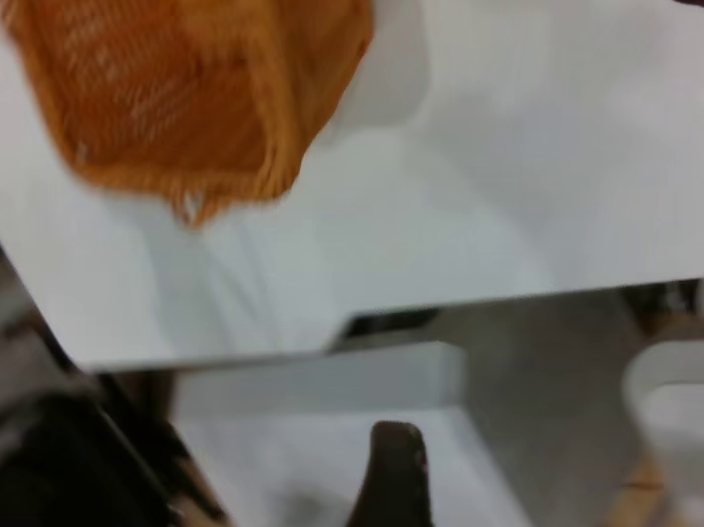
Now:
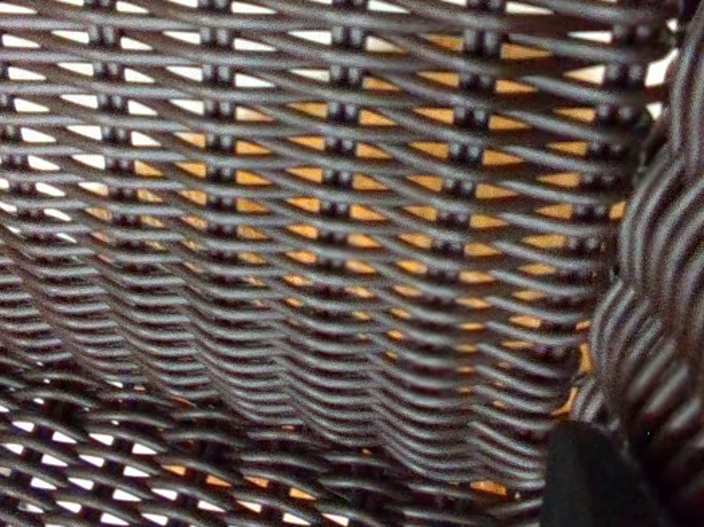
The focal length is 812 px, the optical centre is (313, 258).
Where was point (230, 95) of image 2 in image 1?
out of view
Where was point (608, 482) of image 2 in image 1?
on the gripper
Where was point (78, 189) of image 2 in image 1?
out of view
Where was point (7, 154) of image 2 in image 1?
out of view
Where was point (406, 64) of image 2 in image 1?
out of view
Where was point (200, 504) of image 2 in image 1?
out of view
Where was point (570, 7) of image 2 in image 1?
out of view
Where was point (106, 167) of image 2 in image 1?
out of view
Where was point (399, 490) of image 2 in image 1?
out of view
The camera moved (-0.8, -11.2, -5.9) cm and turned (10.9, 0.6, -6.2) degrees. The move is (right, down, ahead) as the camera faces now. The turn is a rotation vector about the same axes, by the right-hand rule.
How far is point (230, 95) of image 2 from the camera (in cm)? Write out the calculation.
Same point in image 1: out of view, so can't triangulate
Depth ≈ 16.7 cm
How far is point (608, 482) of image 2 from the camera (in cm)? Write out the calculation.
Same point in image 1: it moves with the camera, so can't triangulate
Depth ≈ 10.2 cm
